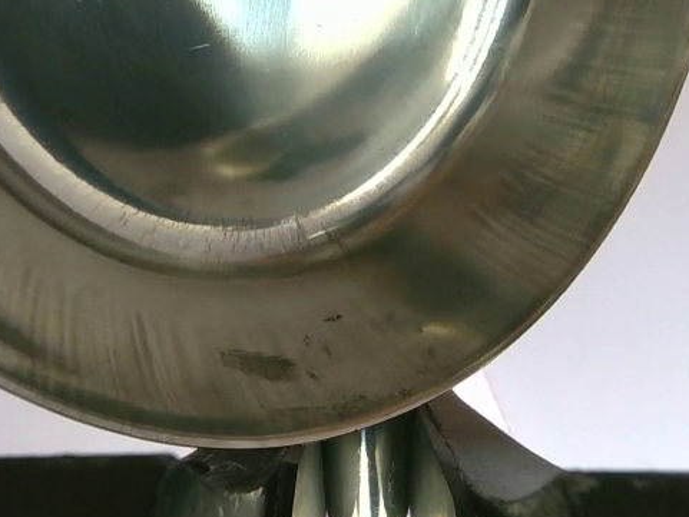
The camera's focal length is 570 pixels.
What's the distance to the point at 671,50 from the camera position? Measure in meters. 0.107 m
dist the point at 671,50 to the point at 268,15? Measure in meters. 0.080 m
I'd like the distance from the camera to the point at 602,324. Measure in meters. 0.487 m
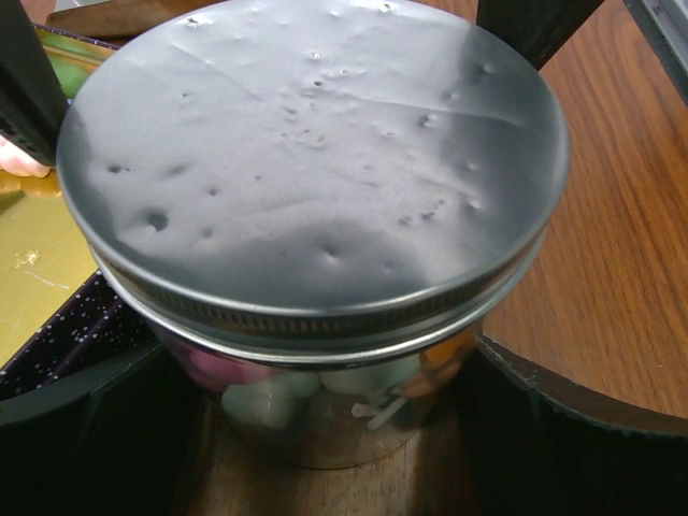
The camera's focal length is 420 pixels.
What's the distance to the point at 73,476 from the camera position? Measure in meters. 0.073 m
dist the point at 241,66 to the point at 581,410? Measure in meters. 0.087 m
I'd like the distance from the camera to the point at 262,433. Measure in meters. 0.100 m
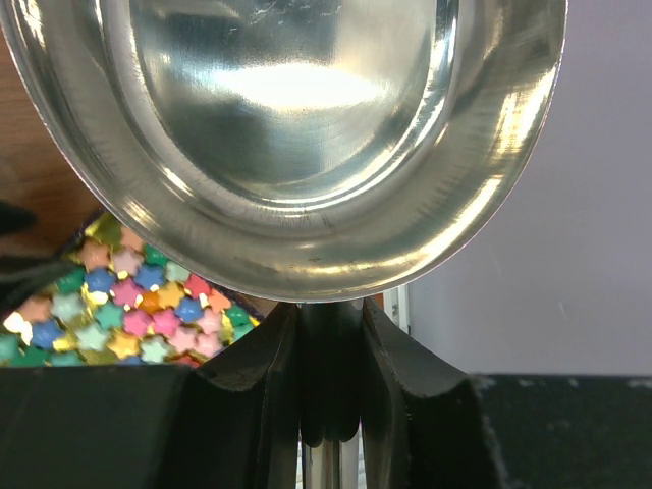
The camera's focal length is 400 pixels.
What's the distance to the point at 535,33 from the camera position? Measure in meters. 0.108 m
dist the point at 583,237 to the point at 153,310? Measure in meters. 0.333 m
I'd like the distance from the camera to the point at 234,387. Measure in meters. 0.064 m
